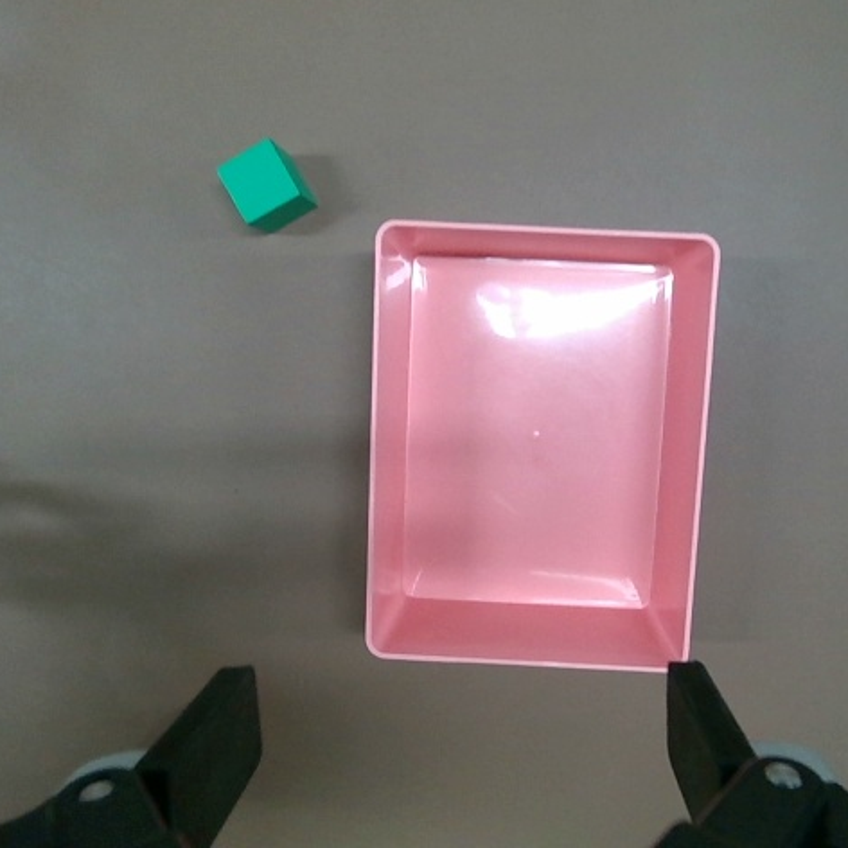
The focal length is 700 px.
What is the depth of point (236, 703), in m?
0.138
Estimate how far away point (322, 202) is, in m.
0.582
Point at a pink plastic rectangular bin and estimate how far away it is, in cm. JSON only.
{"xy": [543, 354], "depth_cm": 59.1}
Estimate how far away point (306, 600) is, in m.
0.622
